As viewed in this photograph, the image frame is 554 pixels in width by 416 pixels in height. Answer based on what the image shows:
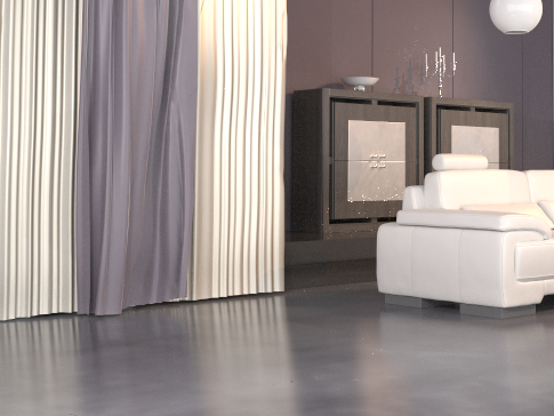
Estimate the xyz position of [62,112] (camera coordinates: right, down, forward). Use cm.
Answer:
(-112, -50, 538)

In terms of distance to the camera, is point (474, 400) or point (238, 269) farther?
point (238, 269)

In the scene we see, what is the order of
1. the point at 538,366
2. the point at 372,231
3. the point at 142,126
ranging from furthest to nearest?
the point at 372,231
the point at 142,126
the point at 538,366

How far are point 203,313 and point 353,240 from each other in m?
1.73

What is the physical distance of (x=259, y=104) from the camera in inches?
241

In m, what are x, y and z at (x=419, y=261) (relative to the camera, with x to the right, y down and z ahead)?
(0.78, 0.29, 5.52)

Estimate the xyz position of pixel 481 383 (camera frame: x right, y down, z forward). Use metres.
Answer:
(0.72, 0.61, 3.57)

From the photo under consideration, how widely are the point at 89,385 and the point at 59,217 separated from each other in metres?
1.93

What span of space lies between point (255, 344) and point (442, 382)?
3.55 ft

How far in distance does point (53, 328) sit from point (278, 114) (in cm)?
202

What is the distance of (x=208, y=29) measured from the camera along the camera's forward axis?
19.4 ft

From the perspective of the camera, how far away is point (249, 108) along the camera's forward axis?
241 inches

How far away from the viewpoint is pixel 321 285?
22.0ft

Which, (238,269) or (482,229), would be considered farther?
(238,269)

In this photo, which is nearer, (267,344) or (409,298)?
(267,344)

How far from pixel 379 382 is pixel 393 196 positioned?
173 inches

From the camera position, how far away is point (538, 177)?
6319 mm

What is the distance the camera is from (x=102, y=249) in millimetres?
5313

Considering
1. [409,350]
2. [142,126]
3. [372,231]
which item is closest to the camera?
[409,350]

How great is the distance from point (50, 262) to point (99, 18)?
1.28 meters

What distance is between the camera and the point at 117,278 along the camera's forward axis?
5375mm

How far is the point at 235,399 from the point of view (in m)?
3.37

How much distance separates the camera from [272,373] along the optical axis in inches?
150
